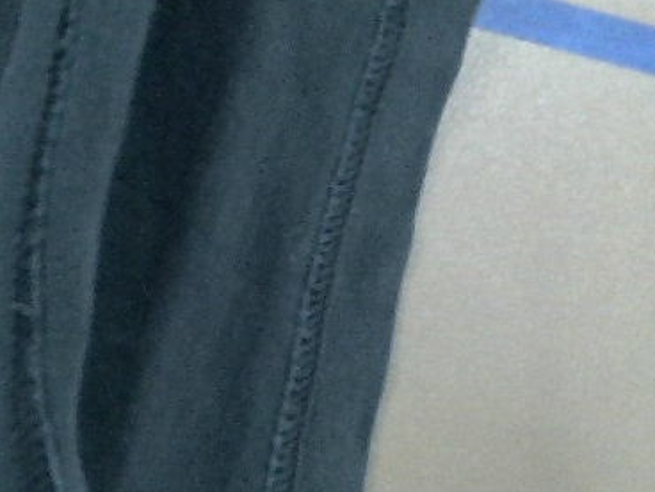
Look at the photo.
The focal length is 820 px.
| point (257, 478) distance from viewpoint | 0.147 metres. |
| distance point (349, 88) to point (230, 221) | 0.034 metres. |
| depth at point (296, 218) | 0.154 metres. |
